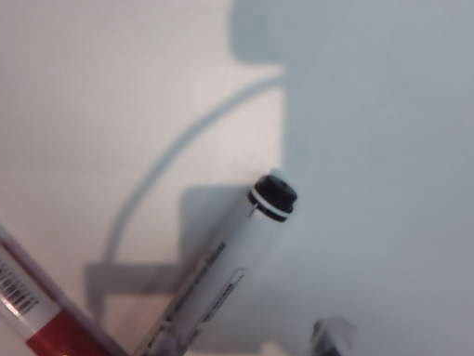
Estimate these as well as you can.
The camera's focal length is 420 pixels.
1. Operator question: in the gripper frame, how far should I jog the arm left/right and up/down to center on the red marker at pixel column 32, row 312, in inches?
left by 3.2, down by 1.6
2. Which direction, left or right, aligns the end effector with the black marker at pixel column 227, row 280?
left
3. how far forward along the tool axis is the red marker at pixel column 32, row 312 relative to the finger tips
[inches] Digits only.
1.4
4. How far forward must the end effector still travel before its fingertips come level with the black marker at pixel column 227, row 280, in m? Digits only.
0.038
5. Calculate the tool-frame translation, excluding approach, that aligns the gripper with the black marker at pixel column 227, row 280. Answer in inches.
left by 0.5, down by 1.0
